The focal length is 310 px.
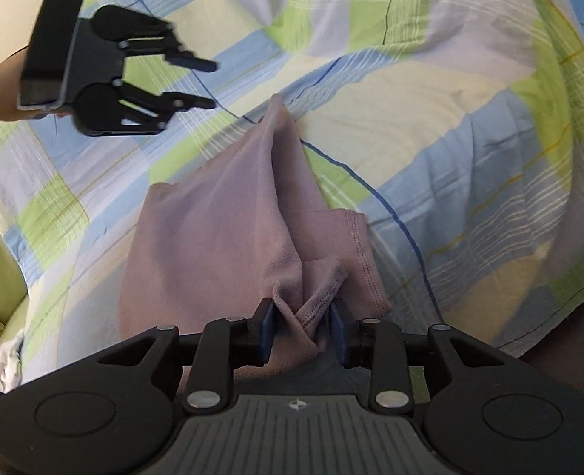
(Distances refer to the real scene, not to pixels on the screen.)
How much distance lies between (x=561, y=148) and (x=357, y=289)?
0.24 metres

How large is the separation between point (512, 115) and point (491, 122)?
0.03 metres

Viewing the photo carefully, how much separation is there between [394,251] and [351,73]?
252 millimetres

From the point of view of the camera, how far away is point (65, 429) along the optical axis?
4.0cm

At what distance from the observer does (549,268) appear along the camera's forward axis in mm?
242

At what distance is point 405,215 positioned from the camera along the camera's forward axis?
0.669ft

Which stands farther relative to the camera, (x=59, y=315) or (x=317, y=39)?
(x=317, y=39)

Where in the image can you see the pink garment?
(224,218)

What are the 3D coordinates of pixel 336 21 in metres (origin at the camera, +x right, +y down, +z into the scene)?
(0.068, -0.336, 0.408)

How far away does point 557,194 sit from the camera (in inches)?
8.38

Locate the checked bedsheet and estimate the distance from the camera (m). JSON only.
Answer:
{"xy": [451, 125], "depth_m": 0.220}

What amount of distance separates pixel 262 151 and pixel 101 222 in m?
0.42

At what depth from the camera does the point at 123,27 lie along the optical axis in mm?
207

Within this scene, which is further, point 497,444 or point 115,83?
point 115,83

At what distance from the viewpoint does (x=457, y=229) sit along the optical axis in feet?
0.69

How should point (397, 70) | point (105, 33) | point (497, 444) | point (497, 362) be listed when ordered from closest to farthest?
point (497, 444)
point (497, 362)
point (105, 33)
point (397, 70)

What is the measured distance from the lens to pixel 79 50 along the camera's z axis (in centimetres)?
18.3

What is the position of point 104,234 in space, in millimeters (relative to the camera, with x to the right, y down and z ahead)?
(-292, -4, 434)

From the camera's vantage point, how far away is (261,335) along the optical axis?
9.5cm
